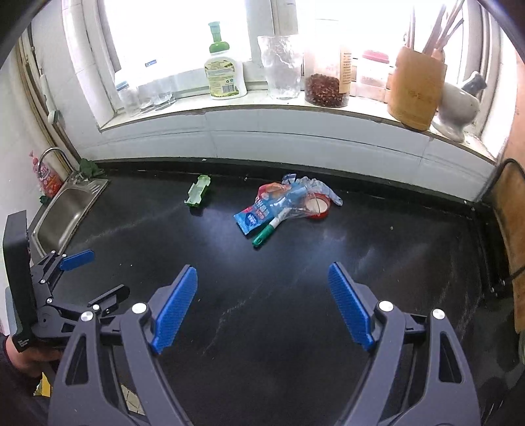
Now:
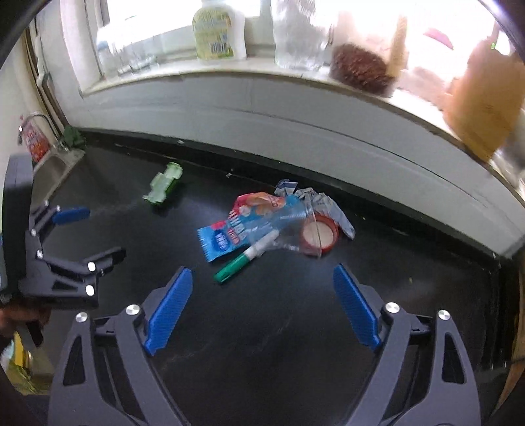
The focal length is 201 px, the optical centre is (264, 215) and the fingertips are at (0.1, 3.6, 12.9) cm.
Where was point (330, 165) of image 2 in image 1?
[316, 159]
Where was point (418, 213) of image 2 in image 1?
[386, 180]
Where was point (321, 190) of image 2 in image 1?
[313, 177]
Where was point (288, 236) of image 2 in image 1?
[296, 209]
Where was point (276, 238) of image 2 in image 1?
[288, 211]
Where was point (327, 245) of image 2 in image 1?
[323, 211]
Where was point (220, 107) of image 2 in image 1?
[233, 130]
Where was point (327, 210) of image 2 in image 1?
[320, 189]
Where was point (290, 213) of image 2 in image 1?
[295, 193]
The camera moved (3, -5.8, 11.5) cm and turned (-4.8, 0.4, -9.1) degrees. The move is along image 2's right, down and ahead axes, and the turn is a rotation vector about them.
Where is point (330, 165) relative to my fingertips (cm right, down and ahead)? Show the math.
Match in image 1: (316, 159)
Lens distortion: too large to triangulate
Estimated depth: about 25.5 cm
Right of the camera: about 8.9 cm
Down from the camera: about -6.7 cm
Offset = (right, down, depth) - fingertips = (8.9, -6.7, 25.5) - (0.1, 3.6, 12.9) = (8.8, -10.3, 12.6) cm
Between the fingers? no
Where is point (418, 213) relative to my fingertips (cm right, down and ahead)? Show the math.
Match in image 1: (386, 180)
Lens distortion: too large to triangulate
Estimated depth: about 23.7 cm
Right of the camera: about 23.0 cm
Down from the camera: about -0.3 cm
Offset = (right, down, depth) - fingertips = (23.0, -0.3, 23.7) - (0.1, 3.6, 12.9) = (22.9, -3.9, 10.8) cm
Between the fingers? no
